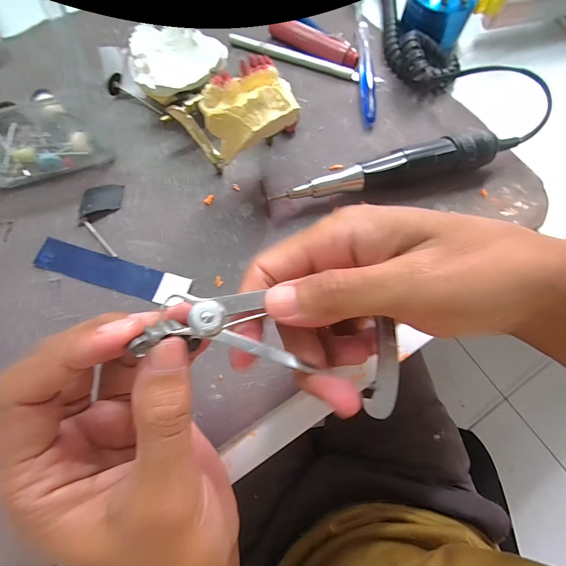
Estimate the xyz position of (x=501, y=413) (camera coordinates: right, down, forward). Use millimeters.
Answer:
(650, 389, 971)

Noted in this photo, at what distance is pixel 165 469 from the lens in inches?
4.38

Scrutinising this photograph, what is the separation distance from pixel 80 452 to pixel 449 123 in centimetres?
33.0

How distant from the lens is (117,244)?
222 mm

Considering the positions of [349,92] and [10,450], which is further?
[349,92]

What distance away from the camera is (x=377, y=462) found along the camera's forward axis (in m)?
0.429

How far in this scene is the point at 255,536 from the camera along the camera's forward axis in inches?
14.58

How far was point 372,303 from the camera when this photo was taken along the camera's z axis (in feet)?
0.381

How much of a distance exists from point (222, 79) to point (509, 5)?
0.290 meters

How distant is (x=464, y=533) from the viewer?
0.349m

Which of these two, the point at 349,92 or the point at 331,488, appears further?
the point at 331,488

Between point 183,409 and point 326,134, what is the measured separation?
0.233m

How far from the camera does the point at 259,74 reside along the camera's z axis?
178 mm

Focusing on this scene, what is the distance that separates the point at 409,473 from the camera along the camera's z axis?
0.418m

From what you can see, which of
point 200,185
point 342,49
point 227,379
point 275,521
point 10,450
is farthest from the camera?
point 275,521

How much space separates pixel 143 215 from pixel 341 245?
16.2 centimetres

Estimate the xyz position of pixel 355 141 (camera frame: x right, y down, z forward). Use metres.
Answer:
(0.059, -0.115, 0.264)

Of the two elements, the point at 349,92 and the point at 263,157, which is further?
the point at 349,92

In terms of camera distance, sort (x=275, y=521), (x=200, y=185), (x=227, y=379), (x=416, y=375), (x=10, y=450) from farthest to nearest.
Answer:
(x=416, y=375)
(x=275, y=521)
(x=200, y=185)
(x=227, y=379)
(x=10, y=450)

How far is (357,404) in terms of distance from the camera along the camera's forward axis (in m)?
0.124

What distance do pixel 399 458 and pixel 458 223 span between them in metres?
0.405

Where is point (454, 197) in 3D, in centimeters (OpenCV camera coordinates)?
(12.9, -6.5, 24.6)
